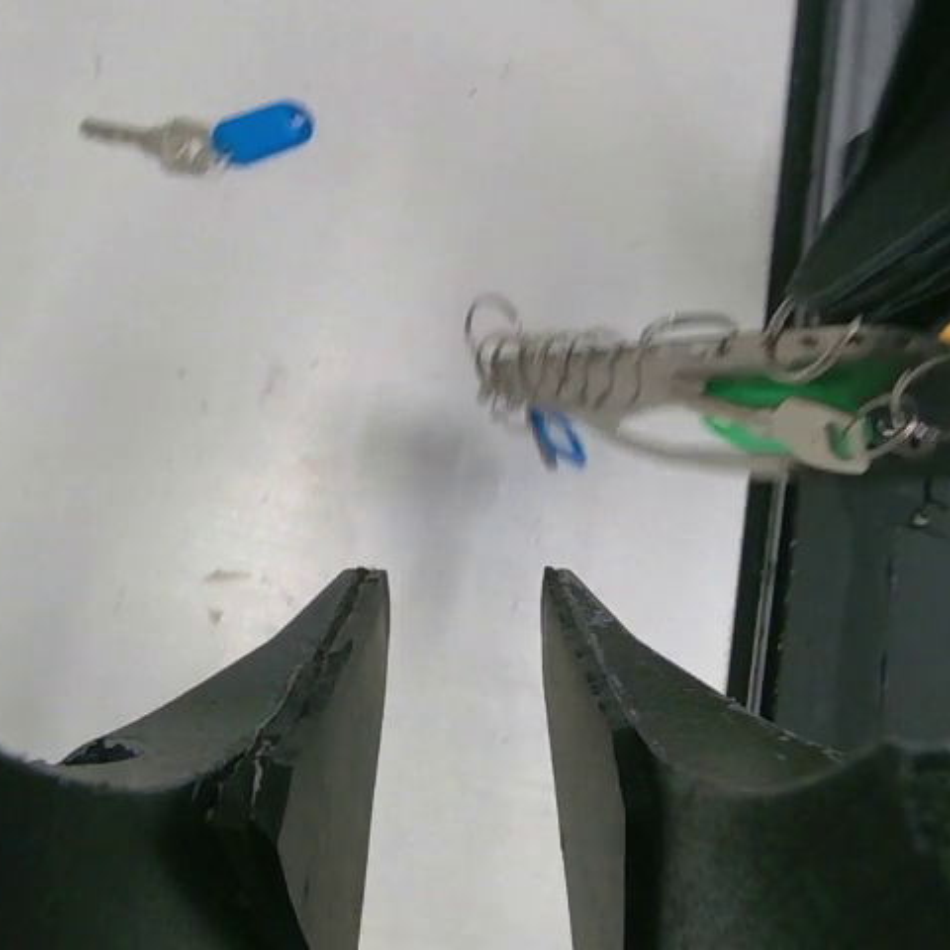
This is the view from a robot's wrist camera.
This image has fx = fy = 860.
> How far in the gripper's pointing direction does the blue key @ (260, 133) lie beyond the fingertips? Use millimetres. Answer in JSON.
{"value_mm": 284}
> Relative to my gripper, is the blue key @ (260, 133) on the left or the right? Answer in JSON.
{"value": "left"}
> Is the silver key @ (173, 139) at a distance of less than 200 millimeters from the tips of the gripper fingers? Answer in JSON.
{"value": false}
